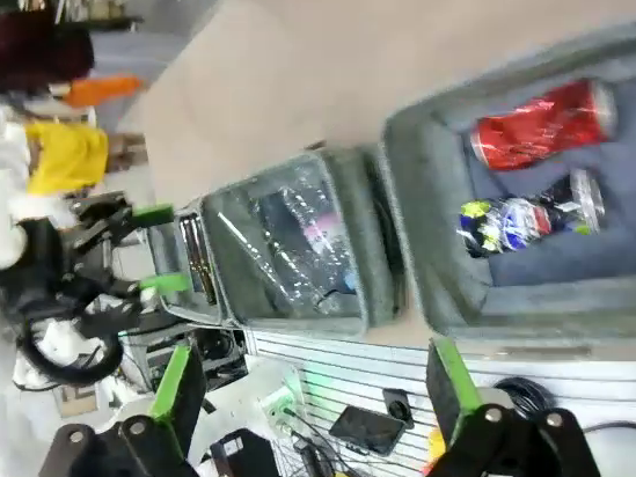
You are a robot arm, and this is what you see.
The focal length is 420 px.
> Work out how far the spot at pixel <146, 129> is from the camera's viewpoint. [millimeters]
Approx. 1036 millimeters.
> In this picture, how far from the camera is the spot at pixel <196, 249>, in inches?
Approx. 32.6 inches.
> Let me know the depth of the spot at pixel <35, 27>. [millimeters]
Approx. 1429 millimeters.
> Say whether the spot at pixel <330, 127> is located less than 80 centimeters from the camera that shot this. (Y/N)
Y.
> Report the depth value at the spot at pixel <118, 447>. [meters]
Approx. 0.091 meters.
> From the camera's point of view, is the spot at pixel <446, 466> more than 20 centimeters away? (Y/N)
N.
